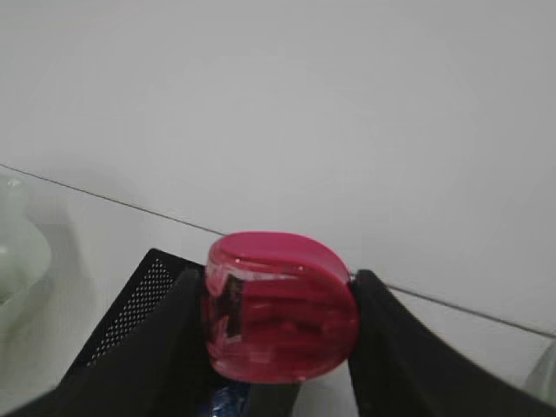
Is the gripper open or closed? The gripper appears to be closed around an object.
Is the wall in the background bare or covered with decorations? The wall in the background is bare.
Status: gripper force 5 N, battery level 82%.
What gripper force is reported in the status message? The reported gripper force is 5 N.
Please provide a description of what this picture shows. The picture shows a glossy, rounded reddish-pink object between dark gripper fingers, with a black mesh-textured item behind it, pale translucent objects at the left and right edges, and a plain light-coloured background.
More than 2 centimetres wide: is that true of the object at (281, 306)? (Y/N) Y
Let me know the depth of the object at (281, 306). 10.5 centimetres
